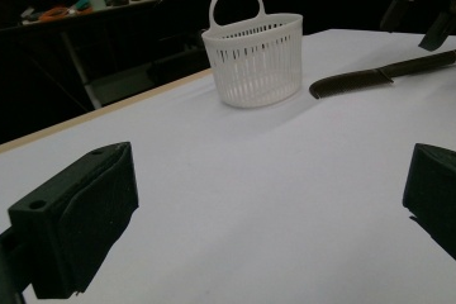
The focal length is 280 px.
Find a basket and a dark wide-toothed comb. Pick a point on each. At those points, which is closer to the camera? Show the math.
Basket: at (253, 46), depth ≈ 32.0 cm
Dark wide-toothed comb: at (341, 84), depth ≈ 38.3 cm
Depths: 32.0 < 38.3
Answer: basket
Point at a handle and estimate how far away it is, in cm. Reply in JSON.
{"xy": [404, 67], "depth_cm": 38.7}
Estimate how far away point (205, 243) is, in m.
0.197
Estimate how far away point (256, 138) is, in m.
0.308
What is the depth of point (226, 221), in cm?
21.2
